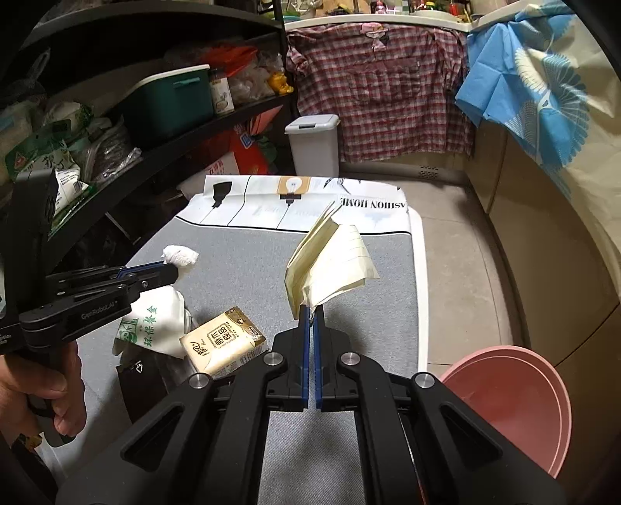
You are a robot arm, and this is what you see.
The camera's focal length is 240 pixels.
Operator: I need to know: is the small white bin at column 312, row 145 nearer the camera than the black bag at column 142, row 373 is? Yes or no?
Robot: No
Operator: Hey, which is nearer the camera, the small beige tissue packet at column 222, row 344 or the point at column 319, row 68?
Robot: small beige tissue packet at column 222, row 344
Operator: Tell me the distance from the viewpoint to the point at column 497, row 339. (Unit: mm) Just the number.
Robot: 453
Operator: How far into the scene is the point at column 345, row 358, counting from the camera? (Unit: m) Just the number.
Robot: 0.077
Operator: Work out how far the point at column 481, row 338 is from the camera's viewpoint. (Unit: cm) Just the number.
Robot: 47.1
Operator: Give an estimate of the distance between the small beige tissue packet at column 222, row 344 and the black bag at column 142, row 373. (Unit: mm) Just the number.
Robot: 100
